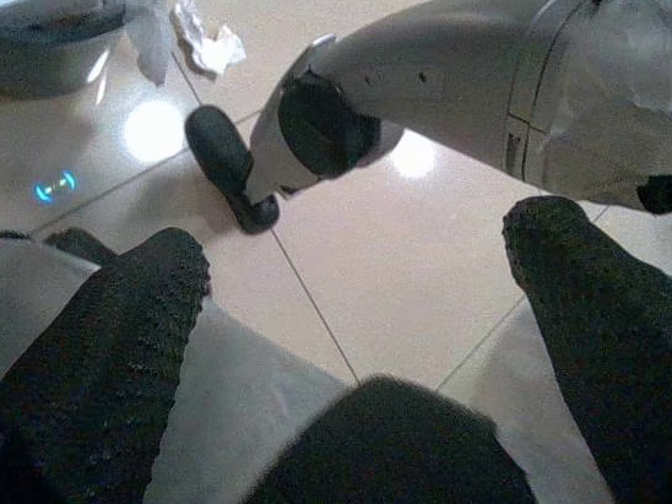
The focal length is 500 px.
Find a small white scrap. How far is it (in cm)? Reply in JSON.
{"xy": [212, 53], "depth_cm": 63.3}
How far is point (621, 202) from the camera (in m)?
0.199
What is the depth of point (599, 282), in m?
0.074
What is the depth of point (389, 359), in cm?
75.8
